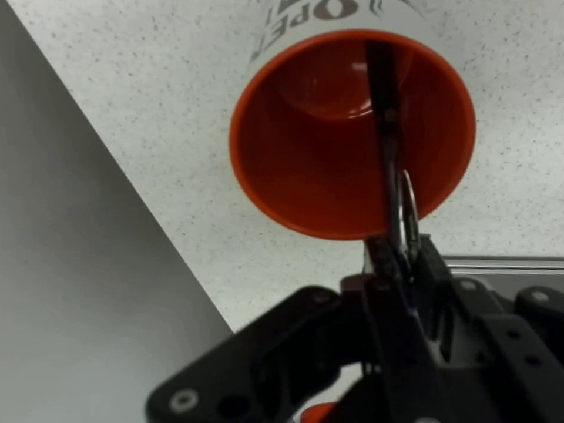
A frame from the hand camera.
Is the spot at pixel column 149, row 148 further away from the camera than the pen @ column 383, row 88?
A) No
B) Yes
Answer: B) Yes
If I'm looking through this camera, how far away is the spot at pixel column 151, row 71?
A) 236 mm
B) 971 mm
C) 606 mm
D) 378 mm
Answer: A) 236 mm
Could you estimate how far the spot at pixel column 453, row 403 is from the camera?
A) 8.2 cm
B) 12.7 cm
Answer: A) 8.2 cm
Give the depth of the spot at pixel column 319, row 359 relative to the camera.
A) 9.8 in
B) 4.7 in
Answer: B) 4.7 in
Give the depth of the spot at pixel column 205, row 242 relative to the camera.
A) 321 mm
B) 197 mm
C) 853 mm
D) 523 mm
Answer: A) 321 mm
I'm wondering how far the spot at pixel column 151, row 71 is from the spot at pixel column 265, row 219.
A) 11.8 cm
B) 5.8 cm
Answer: A) 11.8 cm
